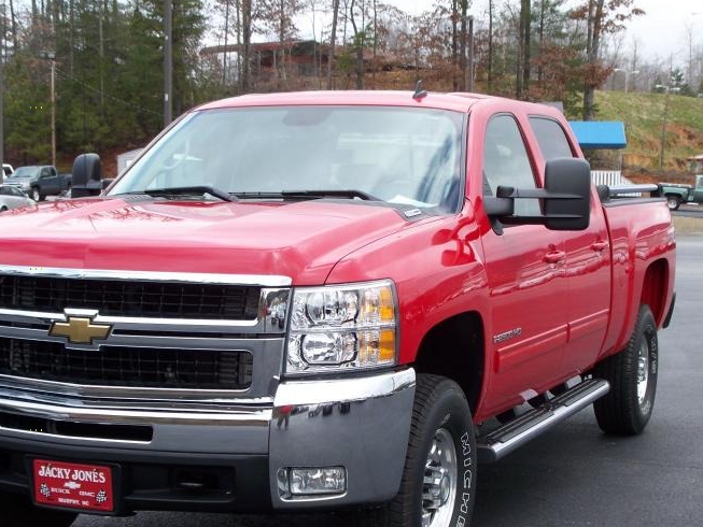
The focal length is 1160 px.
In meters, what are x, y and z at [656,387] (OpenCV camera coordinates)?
(2.36, 0.96, 8.92)

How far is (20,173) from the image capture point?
6011cm

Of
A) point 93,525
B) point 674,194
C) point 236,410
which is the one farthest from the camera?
point 674,194

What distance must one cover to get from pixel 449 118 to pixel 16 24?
260 ft

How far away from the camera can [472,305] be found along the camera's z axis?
4967mm

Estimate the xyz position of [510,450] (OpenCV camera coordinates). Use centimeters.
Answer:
(75, 88, 543)

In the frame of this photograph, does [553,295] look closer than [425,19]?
Yes

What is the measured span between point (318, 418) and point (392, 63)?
223 feet

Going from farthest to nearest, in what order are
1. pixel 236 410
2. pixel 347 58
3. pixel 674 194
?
pixel 347 58 → pixel 674 194 → pixel 236 410

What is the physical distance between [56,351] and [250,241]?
859mm

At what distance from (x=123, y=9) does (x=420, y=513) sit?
77148 millimetres

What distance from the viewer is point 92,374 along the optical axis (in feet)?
14.0

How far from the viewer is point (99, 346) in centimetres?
421

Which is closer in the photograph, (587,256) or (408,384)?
(408,384)

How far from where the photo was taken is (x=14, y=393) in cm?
439

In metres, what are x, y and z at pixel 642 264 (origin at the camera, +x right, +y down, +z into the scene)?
(1.93, 0.00, 7.67)

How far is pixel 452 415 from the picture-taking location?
481 cm

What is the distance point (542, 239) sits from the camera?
5.84 m

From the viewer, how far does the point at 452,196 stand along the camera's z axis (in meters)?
5.31

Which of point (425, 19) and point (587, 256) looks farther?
point (425, 19)

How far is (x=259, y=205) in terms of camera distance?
4970 mm

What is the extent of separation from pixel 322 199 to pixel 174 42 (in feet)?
218

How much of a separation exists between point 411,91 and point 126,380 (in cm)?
267
